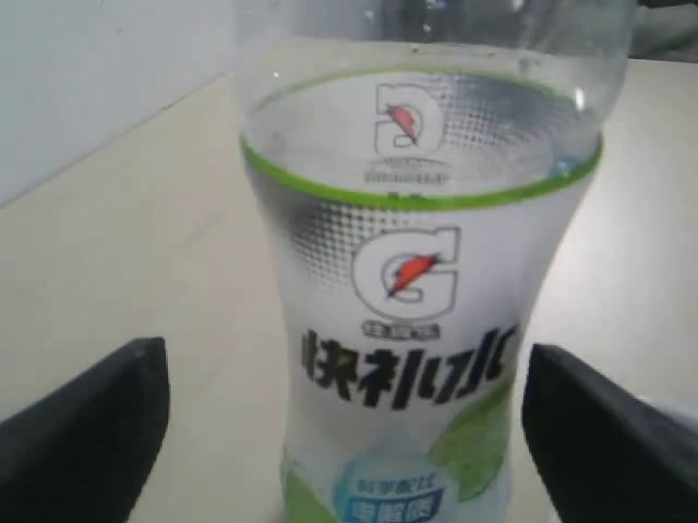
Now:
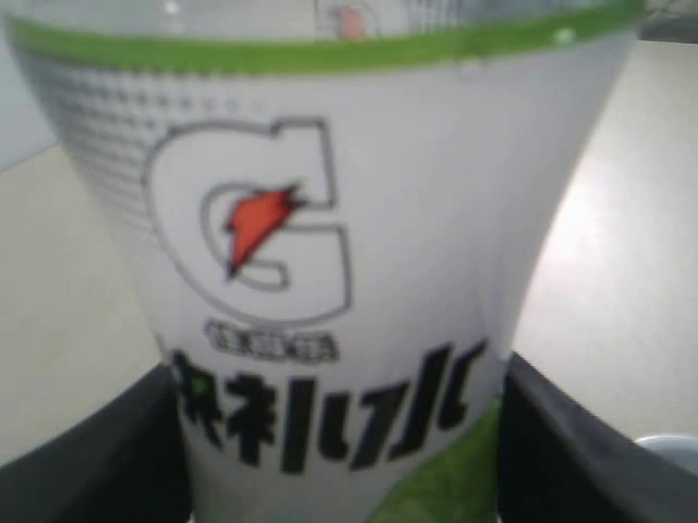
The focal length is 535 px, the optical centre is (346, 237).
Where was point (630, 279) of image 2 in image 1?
[590, 274]
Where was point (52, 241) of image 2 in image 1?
[94, 255]
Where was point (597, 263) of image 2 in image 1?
[563, 261]
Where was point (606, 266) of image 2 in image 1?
[571, 264]
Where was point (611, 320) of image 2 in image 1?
[576, 309]
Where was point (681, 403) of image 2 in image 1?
[631, 372]
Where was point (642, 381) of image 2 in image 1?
[602, 356]
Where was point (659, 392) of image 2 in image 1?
[614, 364]
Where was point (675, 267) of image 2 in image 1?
[625, 263]
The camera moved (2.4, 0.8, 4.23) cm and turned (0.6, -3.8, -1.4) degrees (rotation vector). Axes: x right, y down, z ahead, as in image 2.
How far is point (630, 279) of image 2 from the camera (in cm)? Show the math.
Match in image 1: (590, 274)
Lens distortion: small
Corrected for the turn = (590, 274) rotated by (-0.6, 3.8, 1.4) degrees = (633, 288)
Parallax in y = 288 − 279 = 9 px, too small to triangulate
Depth by eye ≈ 23.2 cm
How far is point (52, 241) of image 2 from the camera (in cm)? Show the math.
Match in image 1: (94, 255)
Lens distortion: small
Corrected for the turn = (94, 255) rotated by (-0.6, 3.8, 1.4) degrees = (136, 254)
Parallax in x = 136 − 52 = 84 px
Pixels from centre = 136 − 346 = -210 px
Depth = (focal length × move right − pixels from centre × move ahead) ÷ parallax = (535 × 2.4 − (-210) × 4.23) ÷ 84 = (1284 − (-888.3)) ÷ 84 = 2172.3 ÷ 84 = 25.9 cm
